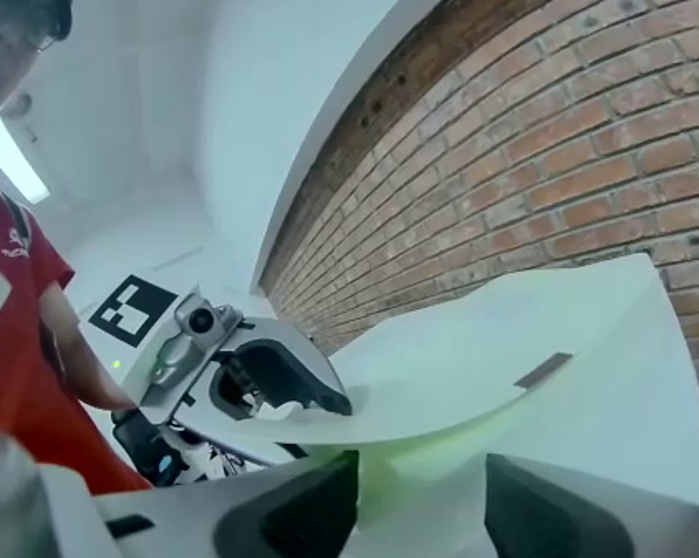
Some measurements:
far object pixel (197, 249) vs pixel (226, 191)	pixel (197, 249)
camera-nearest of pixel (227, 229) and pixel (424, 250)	pixel (424, 250)
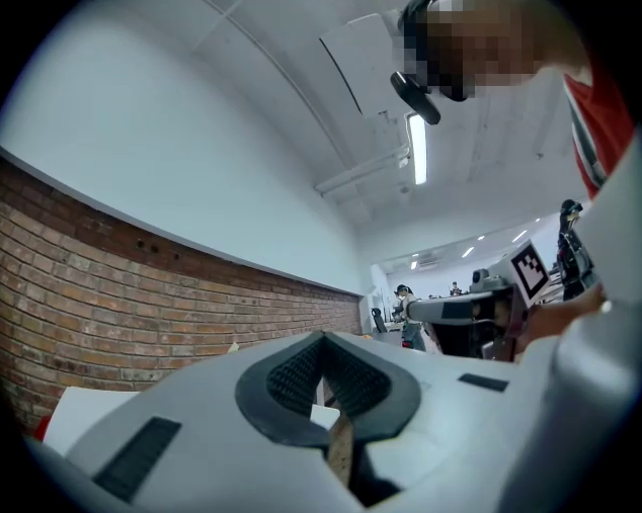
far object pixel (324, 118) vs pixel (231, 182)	pixel (324, 118)
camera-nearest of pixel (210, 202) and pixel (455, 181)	pixel (210, 202)
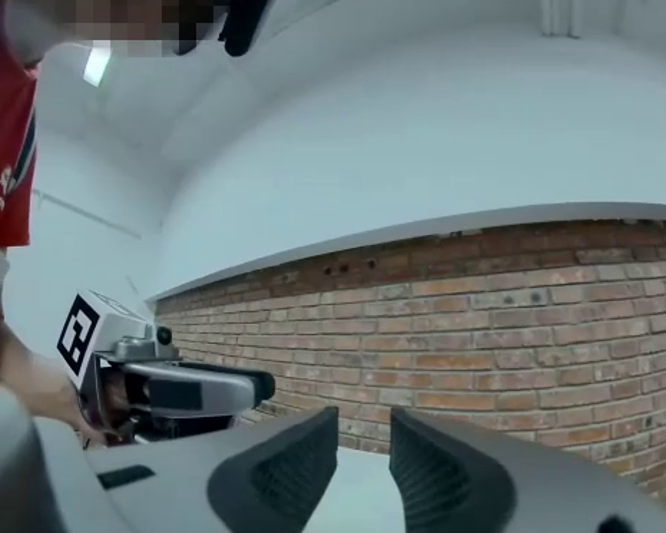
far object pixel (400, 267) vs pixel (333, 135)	pixel (333, 135)
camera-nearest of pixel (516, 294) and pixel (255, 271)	pixel (516, 294)
